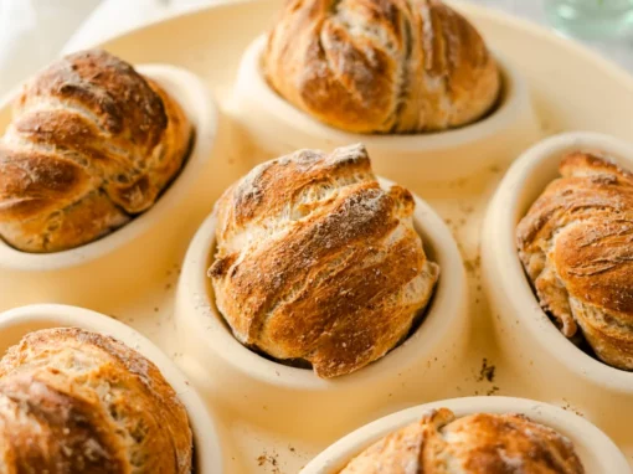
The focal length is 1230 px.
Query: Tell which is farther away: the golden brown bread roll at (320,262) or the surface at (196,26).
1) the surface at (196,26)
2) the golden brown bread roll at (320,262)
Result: 1
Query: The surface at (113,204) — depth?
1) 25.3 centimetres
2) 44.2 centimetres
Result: 2
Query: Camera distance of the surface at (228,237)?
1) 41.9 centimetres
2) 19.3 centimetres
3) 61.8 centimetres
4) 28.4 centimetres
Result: 1
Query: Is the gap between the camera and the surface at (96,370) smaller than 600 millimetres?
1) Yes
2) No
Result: 1
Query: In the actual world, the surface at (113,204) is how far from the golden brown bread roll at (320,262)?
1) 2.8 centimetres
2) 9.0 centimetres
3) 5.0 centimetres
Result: 2
